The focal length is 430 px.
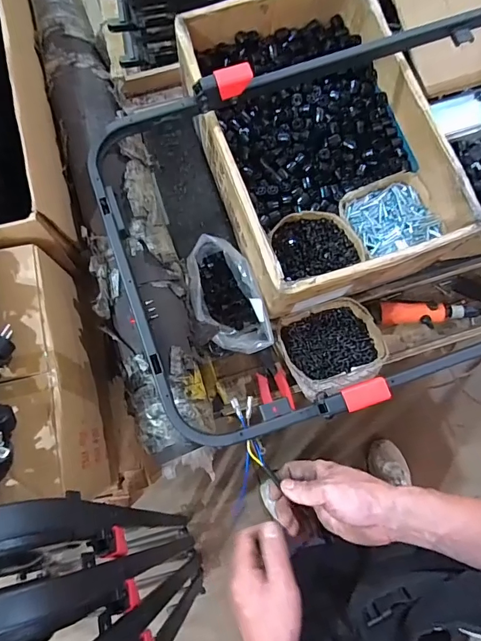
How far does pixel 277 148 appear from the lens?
31.55 inches

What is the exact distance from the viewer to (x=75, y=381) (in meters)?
0.583

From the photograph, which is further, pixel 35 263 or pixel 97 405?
pixel 97 405

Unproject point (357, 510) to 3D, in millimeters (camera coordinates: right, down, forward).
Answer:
(129, 211, 493)

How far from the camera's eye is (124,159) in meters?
0.644

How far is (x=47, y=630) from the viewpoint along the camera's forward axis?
41.8cm

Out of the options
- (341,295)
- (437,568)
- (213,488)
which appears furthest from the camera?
(213,488)

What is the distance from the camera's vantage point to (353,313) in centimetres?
78.6

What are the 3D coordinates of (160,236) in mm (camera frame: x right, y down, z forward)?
(-124, -129, 651)

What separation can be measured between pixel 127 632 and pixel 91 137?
67.8 centimetres

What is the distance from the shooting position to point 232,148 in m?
0.776

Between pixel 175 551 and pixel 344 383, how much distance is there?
82.4 centimetres

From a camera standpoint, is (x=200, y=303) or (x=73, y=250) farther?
(x=200, y=303)

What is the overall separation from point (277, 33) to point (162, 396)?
0.716 metres

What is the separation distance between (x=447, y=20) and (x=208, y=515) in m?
1.353

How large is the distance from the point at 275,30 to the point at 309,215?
380 millimetres

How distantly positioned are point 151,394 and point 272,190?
1.425 feet

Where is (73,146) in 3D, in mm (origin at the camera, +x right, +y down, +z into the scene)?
(-260, -270, 648)

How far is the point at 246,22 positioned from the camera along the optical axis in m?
0.766

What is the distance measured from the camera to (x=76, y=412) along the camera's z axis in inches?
22.14

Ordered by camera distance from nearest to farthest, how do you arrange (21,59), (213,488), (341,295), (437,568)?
(437,568)
(21,59)
(341,295)
(213,488)

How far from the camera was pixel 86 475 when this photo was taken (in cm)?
56.7

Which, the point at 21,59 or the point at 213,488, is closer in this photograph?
the point at 21,59
